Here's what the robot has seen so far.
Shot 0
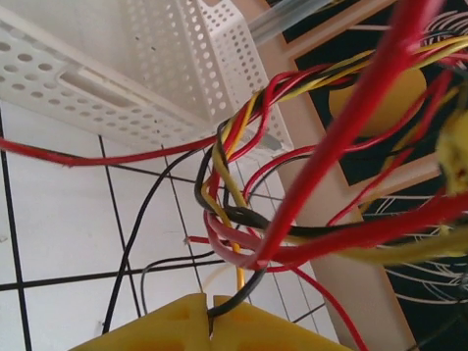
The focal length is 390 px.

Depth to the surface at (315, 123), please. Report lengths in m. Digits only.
0.84
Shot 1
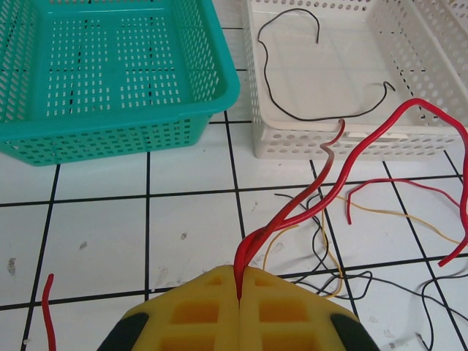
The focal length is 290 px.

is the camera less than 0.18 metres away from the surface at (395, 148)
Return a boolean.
False
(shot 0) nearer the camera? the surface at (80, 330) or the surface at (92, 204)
surface at (80, 330)
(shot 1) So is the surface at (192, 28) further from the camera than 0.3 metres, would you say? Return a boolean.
True
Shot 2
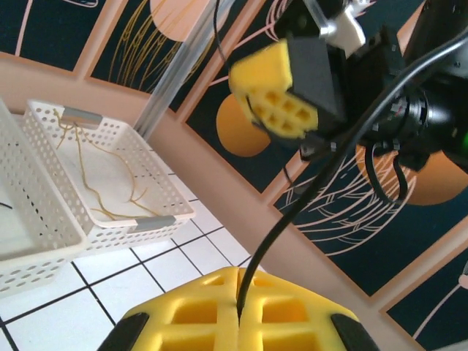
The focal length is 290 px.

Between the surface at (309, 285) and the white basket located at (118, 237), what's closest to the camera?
white basket located at (118, 237)
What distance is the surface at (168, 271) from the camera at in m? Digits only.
0.50
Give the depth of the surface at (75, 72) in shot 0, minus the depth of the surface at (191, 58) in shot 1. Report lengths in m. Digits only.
-0.13
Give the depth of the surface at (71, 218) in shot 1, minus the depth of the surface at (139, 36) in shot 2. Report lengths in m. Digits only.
-0.38
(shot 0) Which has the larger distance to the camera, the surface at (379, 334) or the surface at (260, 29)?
surface at (260, 29)
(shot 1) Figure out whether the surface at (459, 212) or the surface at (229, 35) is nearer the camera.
surface at (459, 212)
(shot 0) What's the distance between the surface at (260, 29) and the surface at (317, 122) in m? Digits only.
0.26
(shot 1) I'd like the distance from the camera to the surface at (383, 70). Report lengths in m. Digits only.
0.46
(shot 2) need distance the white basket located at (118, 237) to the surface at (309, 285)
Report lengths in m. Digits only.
0.49
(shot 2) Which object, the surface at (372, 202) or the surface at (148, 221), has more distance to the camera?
surface at (372, 202)
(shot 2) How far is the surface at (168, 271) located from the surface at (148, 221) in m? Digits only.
0.12
